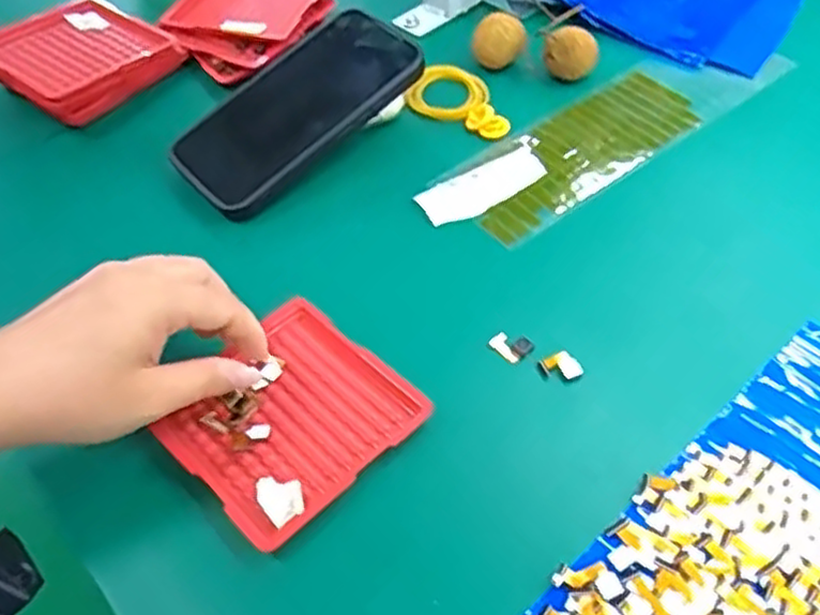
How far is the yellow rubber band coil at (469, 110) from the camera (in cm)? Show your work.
Edge pixels: (407, 90), (510, 129)
Real size across the view: about 7.5 cm
Size in pixels = sqrt((510 - 407)^2 + (129 - 90)^2) = 110 px
Focal length: about 750 px
Distance = focal length * real size / size in pixels = 750 * 7.5 / 110 = 51.1 cm
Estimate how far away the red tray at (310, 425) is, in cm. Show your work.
Edge pixels: (229, 519), (394, 370)
Real size across the view: about 10.5 cm
Size in pixels = sqrt((394 - 229)^2 + (519 - 370)^2) = 222 px
Distance = focal length * real size / size in pixels = 750 * 10.5 / 222 = 35.5 cm
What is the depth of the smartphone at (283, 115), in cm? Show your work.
Edge pixels: (200, 192), (396, 27)
Real size across the view: about 15.9 cm
Size in pixels = sqrt((396 - 200)^2 + (192 - 27)^2) = 256 px
Distance = focal length * real size / size in pixels = 750 * 15.9 / 256 = 46.6 cm
